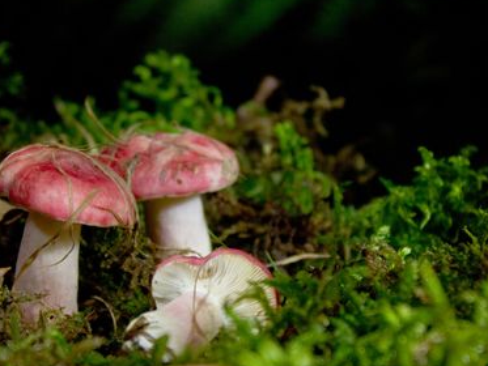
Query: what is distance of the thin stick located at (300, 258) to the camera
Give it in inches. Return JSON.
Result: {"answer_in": 14.7}
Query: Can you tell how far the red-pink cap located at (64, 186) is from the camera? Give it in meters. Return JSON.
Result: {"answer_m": 0.323}
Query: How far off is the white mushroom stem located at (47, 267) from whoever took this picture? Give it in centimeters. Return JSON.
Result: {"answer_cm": 34.8}
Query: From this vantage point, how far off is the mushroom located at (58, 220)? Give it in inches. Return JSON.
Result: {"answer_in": 13.1}
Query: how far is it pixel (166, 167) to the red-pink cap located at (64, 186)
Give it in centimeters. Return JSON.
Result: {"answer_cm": 5.1}
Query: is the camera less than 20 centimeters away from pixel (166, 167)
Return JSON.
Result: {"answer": false}
